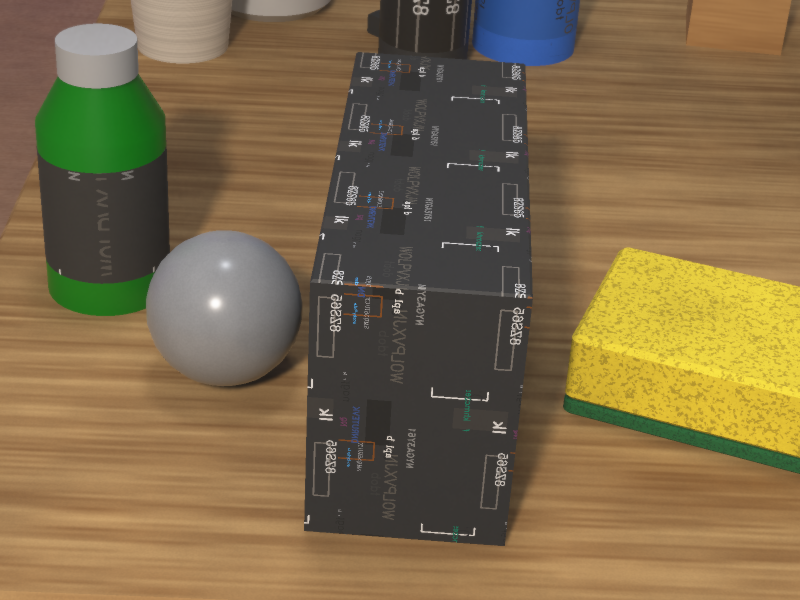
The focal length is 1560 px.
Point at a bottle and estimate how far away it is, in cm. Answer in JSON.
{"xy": [102, 174], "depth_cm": 57.8}
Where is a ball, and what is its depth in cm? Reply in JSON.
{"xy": [224, 308], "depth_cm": 53.9}
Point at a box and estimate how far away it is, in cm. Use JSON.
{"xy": [421, 304], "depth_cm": 45.9}
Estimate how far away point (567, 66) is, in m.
0.843
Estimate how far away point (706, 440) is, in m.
0.554
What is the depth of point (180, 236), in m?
0.667
